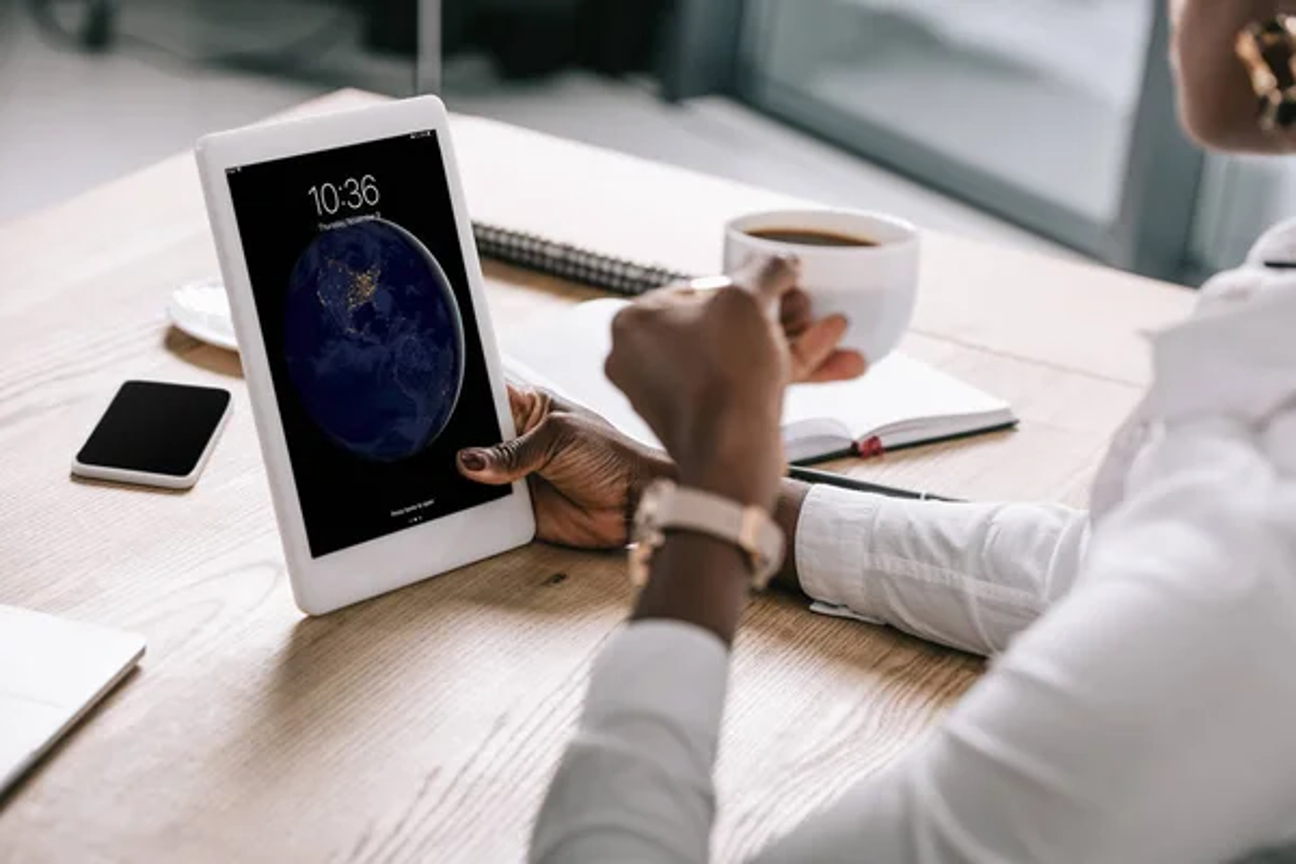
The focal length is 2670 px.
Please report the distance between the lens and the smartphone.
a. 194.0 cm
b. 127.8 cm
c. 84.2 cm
b
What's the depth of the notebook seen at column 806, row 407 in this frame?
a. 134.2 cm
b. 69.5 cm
a
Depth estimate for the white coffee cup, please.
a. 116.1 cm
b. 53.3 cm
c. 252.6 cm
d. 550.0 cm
a
